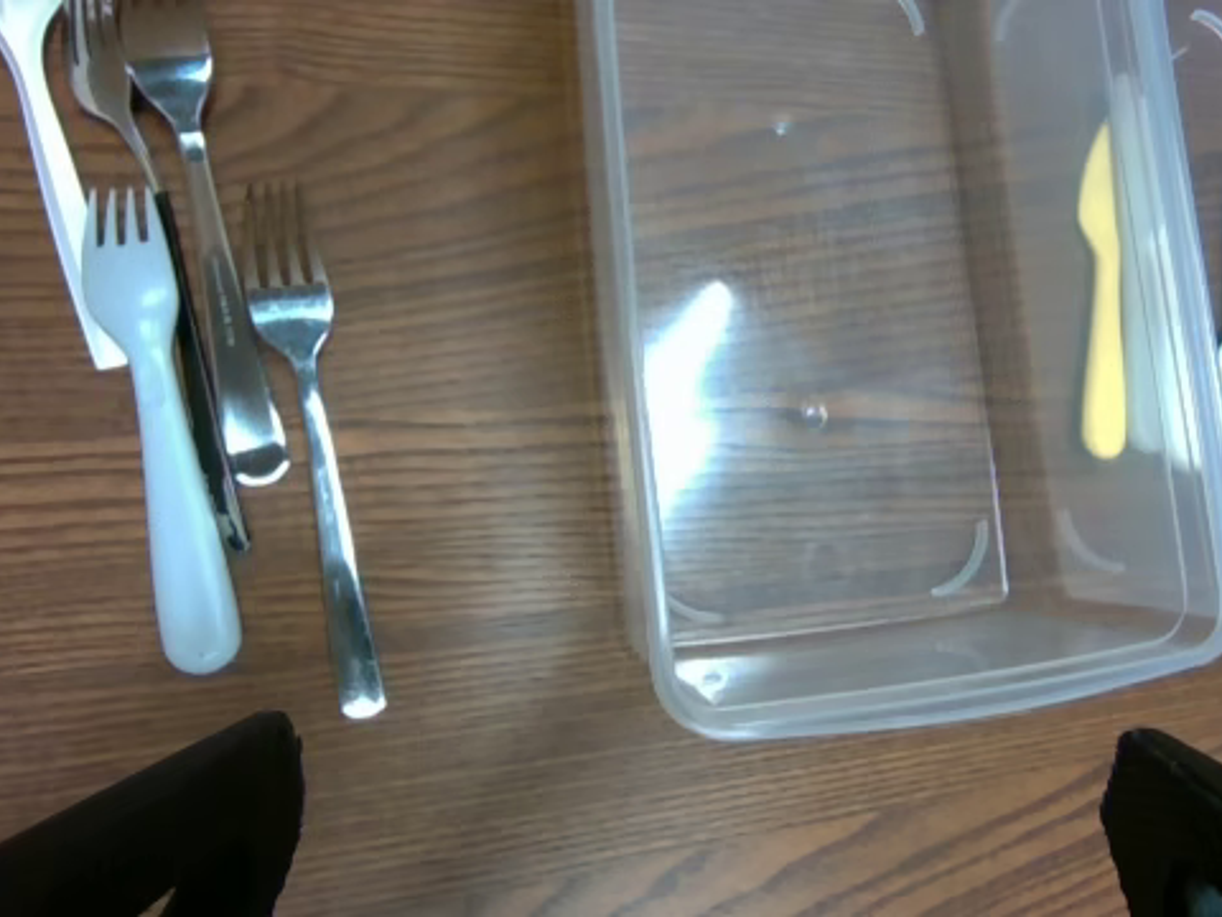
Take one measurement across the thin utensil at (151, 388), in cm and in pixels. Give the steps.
True span ≈ 15.8 cm
Opposite edges: (112, 193), (208, 673)
Span in pixels = √((208 - 112)² + (673 - 193)²) = 490 px
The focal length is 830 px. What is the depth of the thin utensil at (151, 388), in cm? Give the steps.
Depth = focal length × true span / span in pixels = 830 × 15.8 / 490 = 26.8 cm
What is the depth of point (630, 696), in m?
0.294
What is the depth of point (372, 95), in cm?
29.6
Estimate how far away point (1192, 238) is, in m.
0.265
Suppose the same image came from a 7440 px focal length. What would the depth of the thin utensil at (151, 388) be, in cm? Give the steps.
Depth = focal length × true span / span in pixels = 7440 × 15.8 / 490 = 239.9 cm
